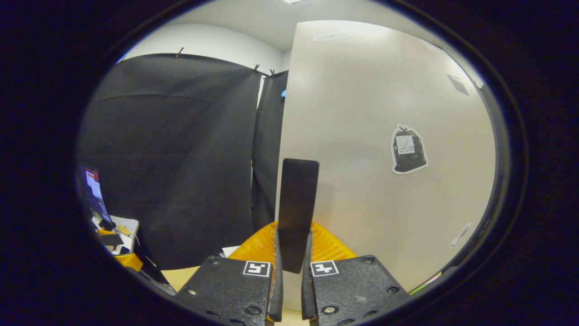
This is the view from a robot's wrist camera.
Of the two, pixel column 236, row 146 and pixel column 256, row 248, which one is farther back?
From the camera's viewpoint, the farther of pixel column 236, row 146 and pixel column 256, row 248 is pixel column 236, row 146.
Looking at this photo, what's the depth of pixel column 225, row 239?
The distance between the lens and pixel column 225, row 239 is 0.527 m.
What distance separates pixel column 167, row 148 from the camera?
Pixel column 167, row 148 lies at roughly 0.379 m from the camera.
